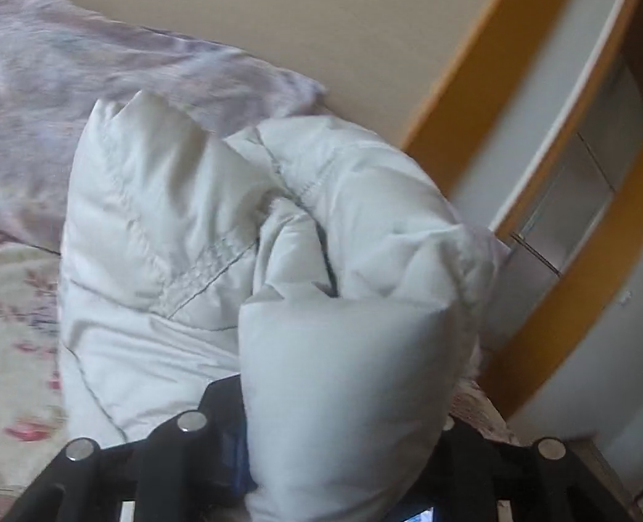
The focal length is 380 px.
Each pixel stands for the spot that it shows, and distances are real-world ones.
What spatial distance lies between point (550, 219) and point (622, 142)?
2.014ft

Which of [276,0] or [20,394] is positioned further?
[276,0]

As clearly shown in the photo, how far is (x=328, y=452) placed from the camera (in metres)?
0.07

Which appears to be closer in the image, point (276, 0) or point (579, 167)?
point (276, 0)

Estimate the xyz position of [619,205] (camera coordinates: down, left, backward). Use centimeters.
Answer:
(-26.1, -141.4, -137.6)

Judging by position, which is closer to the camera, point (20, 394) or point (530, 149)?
point (20, 394)

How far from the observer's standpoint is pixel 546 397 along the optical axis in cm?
160.1

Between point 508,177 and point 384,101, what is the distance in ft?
1.27

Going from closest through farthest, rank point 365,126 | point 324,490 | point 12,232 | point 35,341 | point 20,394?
point 324,490 → point 20,394 → point 35,341 → point 12,232 → point 365,126

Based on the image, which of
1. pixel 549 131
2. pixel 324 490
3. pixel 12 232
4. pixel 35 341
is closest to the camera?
pixel 324 490

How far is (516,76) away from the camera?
67.9 centimetres

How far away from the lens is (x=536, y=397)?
1.54m

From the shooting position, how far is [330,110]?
63.3cm

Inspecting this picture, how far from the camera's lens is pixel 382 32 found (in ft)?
1.91

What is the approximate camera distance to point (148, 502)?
0.05 m

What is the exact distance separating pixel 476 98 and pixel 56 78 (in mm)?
743

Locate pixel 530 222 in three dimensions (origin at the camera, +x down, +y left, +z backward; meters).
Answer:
(-0.155, -0.852, -1.375)

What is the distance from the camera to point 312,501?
0.212 ft

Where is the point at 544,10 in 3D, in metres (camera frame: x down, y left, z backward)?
(-0.563, -0.503, -0.605)

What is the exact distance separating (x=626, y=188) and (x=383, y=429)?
77.69 inches

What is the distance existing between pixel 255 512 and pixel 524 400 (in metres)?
1.87

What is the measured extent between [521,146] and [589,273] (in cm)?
106.9

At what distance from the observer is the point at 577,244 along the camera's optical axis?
1535mm
